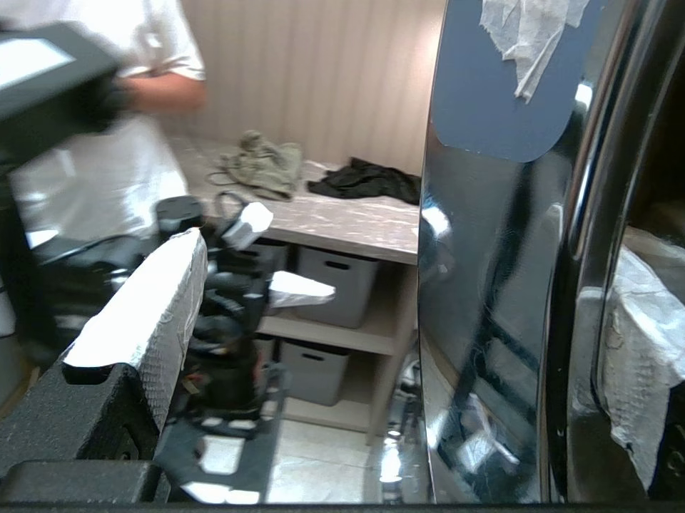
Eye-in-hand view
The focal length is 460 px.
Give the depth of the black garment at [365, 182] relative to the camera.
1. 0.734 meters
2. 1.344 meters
2. 1.344 meters
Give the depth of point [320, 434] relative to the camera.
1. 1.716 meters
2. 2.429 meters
1. 1.716 meters
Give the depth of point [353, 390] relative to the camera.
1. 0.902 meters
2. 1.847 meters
2. 1.847 meters
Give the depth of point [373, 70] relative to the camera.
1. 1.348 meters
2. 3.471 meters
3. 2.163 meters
1. 1.348 meters
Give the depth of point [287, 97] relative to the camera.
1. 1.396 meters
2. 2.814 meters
1. 1.396 meters
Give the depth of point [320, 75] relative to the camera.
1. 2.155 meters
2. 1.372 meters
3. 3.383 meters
2. 1.372 meters
